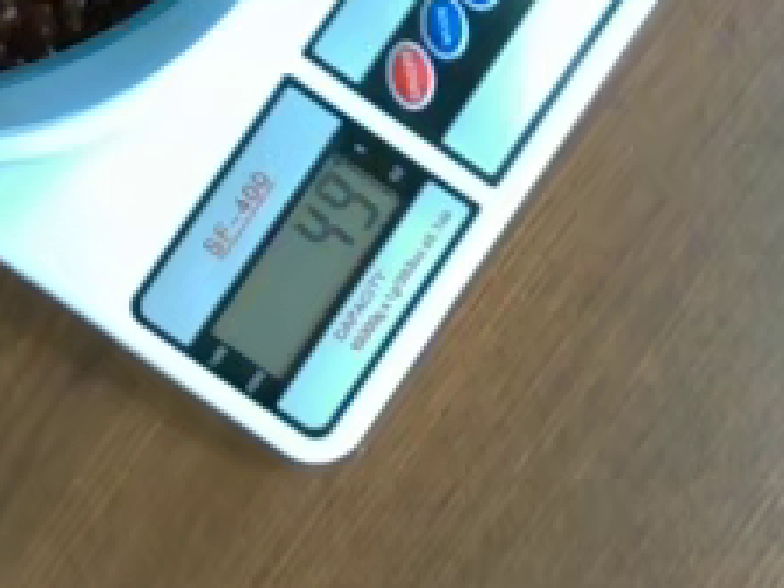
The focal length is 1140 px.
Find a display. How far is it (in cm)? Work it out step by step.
Pixel: (348, 204)
Edges: (246, 354), (368, 175)
Span in pixels = √((368 − 246)² + (354 − 175)²) = 217 px
True span ≈ 5.1 cm
Distance = focal length × true span / span in pixels = 1140 × 5.1 / 217 = 26.8 cm
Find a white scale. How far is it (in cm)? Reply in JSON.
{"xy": [260, 211], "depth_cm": 26.9}
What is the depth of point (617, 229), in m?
0.281
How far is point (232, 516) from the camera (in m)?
0.284
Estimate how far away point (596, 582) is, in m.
0.276
